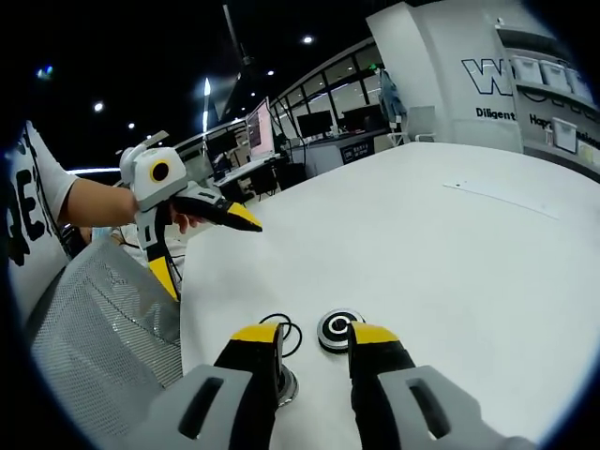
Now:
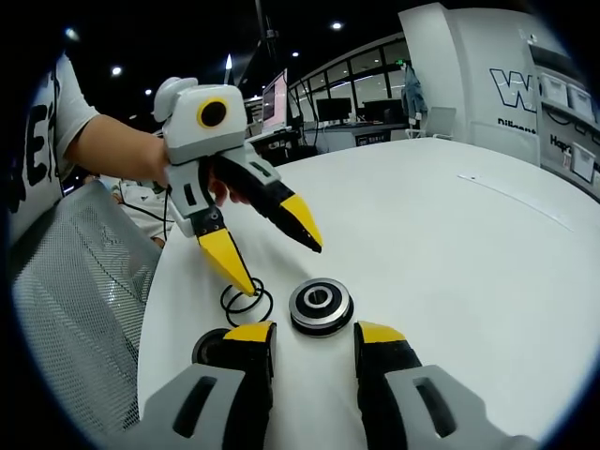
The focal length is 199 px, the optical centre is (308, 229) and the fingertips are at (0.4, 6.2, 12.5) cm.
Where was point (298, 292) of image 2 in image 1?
[323, 322]
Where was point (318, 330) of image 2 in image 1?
[340, 349]
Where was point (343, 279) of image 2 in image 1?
[355, 305]
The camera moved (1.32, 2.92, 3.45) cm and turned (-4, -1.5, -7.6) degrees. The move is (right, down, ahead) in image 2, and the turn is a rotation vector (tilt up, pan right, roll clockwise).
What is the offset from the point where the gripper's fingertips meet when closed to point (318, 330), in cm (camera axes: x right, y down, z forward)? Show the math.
Match in image 1: (340, 349)
Lens distortion: too large to triangulate
Depth by eye ≈ 11.6 cm
Right of the camera ≈ 0.6 cm
Down from the camera ≈ 6.5 cm
From the fingertips = (right, down, depth) - fingertips = (0.6, 6.5, 11.6) - (0.4, 6.2, 12.5) = (0.2, 0.3, -0.9) cm
Is that point where the fingertips would close? yes
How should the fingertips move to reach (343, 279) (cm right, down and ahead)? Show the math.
Match in image 1: (355, 305)
Lens distortion: too large to triangulate
Depth by eye ≈ 16.4 cm
Right of the camera ≈ 3.0 cm
Down from the camera ≈ 4.3 cm
From the fingertips = (right, down, depth) - fingertips = (3.0, 4.3, 16.4) - (0.4, 6.2, 12.5) = (2.6, -1.9, 3.9) cm
Is that point where the fingertips would close? no
